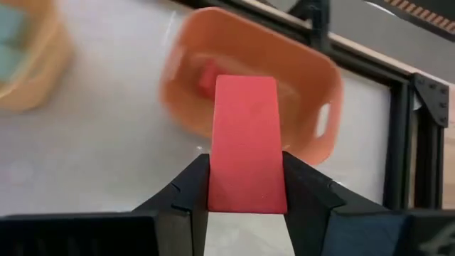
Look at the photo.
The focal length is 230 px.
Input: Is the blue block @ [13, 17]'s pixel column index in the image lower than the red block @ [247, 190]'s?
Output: yes
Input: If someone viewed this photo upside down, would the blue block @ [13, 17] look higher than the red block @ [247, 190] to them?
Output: no
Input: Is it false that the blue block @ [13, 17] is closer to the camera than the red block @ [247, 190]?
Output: yes
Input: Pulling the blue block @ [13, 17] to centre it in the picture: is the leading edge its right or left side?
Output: right
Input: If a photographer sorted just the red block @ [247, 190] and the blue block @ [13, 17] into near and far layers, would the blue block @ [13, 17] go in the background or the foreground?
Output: the background
